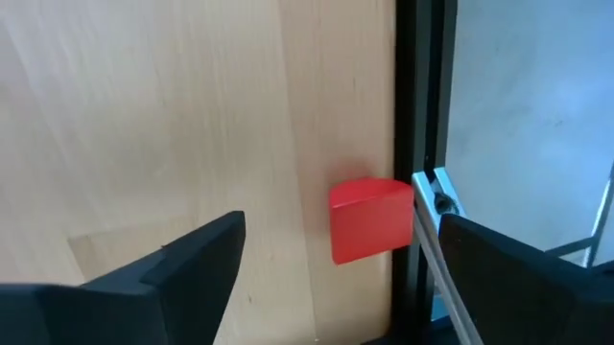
Query: left or right of the gripper, the black frame rail @ (x=408, y=114)?
Result: My answer: right.
Query: What's the distance to the black frame rail @ (x=408, y=114) from the camera position? (Unit: centimetres) No need to be exact.
Result: The camera is 15 cm from the black frame rail @ (x=408, y=114).
